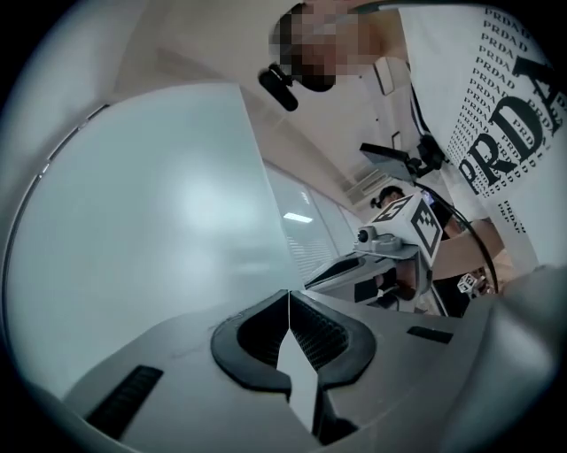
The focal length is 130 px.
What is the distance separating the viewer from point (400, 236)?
116mm

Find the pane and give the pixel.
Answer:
[151,204]

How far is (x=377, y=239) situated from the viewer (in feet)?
0.463

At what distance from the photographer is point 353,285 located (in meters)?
0.102

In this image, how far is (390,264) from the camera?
103mm

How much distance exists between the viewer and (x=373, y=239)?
0.483ft
